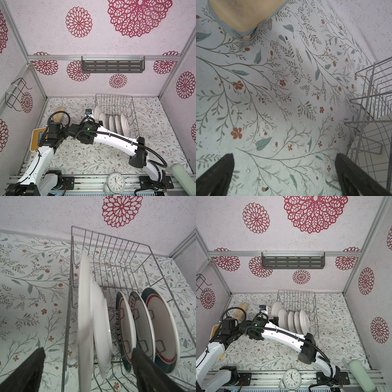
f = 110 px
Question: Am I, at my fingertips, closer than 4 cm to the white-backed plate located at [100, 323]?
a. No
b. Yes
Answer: a.

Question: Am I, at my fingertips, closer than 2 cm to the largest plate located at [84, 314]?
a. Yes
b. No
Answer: b.

